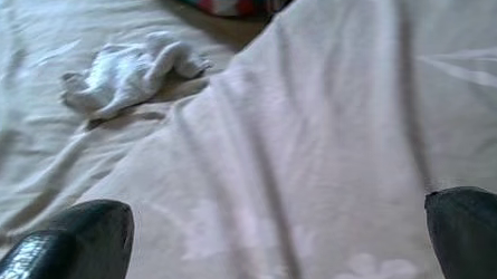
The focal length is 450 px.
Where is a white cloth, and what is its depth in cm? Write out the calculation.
Location: (126, 75)
Opposite edges: (66, 102), (186, 43)
Size in the image = √((186 − 66)² + (102 − 43)²) = 134 px
True size ≈ 17.0 cm
Distance from the camera = focal length × true size / size in the image = 450 × 17.0 / 134 = 57.1 cm
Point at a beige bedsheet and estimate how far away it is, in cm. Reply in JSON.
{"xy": [11, 156], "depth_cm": 51.9}
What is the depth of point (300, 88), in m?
0.391
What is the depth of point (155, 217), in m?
0.304
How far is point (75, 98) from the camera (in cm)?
55.6
